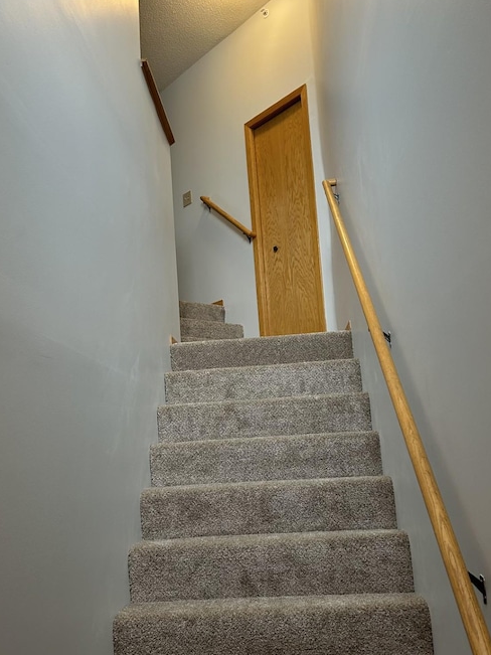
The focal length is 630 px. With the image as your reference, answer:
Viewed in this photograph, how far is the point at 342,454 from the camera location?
2.45 meters

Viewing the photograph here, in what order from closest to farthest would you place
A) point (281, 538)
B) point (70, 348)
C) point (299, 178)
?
point (70, 348) < point (281, 538) < point (299, 178)

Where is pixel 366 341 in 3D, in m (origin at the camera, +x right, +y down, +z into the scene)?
(0.51, 0.06, 2.69)

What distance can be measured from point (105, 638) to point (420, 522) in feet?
3.11

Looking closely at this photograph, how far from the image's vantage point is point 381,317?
2185 mm

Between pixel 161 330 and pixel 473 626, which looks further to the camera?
pixel 161 330

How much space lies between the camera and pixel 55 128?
1708 millimetres

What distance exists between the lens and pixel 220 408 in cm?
275

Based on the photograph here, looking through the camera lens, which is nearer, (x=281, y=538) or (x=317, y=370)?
(x=281, y=538)

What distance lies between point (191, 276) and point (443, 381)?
399cm

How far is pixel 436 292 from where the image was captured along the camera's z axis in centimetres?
146

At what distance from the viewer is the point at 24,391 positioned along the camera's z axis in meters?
1.31

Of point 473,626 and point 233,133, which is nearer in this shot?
point 473,626

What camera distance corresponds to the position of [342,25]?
273 centimetres

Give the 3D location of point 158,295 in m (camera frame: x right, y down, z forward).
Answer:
(-0.43, -0.16, 3.08)

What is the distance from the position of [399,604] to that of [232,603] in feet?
1.63

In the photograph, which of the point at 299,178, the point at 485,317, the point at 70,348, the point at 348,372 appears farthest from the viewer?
the point at 299,178

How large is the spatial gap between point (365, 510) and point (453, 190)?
1320 millimetres

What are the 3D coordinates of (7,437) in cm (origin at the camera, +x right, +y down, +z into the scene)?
(-46, 21, 121)

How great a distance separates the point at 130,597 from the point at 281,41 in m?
4.21

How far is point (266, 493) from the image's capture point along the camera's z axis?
2265mm

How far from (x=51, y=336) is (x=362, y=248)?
4.70 feet

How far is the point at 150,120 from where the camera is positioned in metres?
3.29
